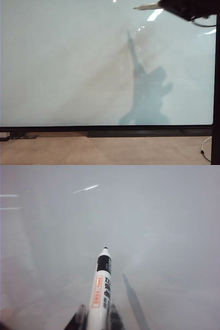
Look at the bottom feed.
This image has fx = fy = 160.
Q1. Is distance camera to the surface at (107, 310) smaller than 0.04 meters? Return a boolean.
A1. false

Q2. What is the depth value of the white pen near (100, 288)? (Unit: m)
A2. about 0.107 meters

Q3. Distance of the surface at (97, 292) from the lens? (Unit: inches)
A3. about 4.1 inches

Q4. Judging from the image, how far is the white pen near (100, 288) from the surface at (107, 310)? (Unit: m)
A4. about 0.016 meters

